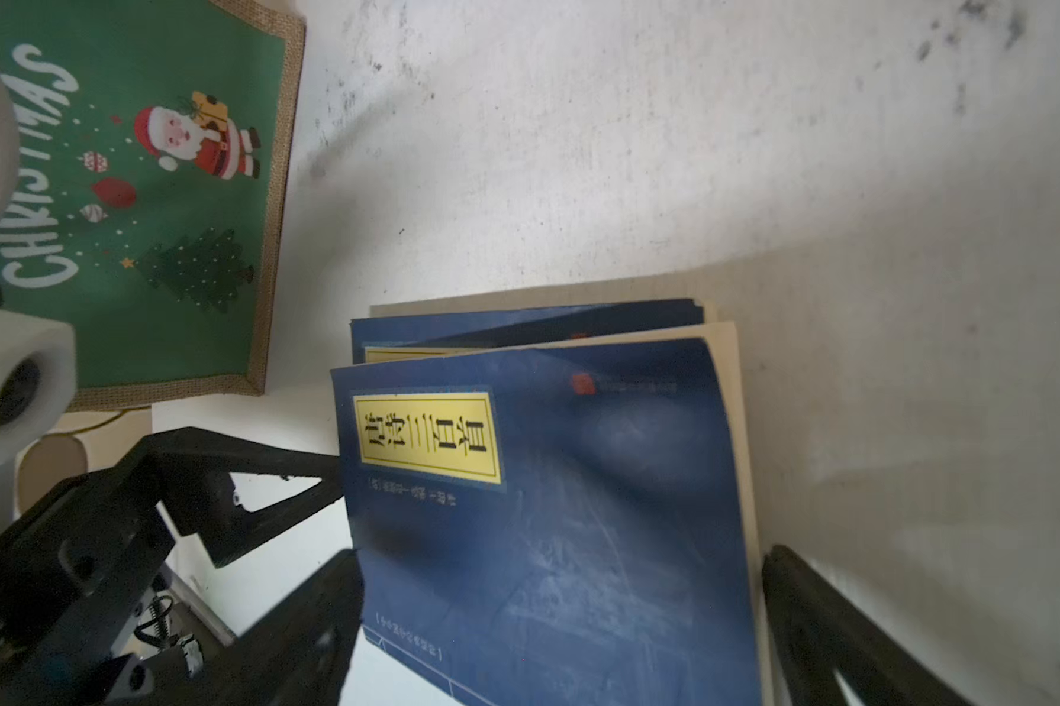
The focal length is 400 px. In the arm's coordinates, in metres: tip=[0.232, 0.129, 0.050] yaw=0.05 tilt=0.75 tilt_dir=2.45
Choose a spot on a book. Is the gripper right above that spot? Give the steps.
Book: at (550, 486)
Where the gripper would land: (604, 535)
Offset right in the picture ≈ -0.018 m
Offset up in the picture ≈ 0.011 m
Picture right, in the arm's axes = (cos(yaw), sin(yaw)) = (cos(0.05), sin(0.05)) = (0.999, 0.050)
Picture up, in the arm's axes = (-sin(yaw), cos(yaw)) = (-0.050, 0.999)
Move = offset right × picture right + offset up × picture up = -0.018 × (0.999, 0.050) + 0.011 × (-0.050, 0.999) = (-0.019, 0.010) m
Goal = tip + move = (0.232, 0.129) + (-0.019, 0.010) = (0.213, 0.139) m
Distance to move = √((-0.019)² + 0.010²) = 0.021 m
Lined up (within 0.02 m)? 0.021 ≥ 0.02, so no
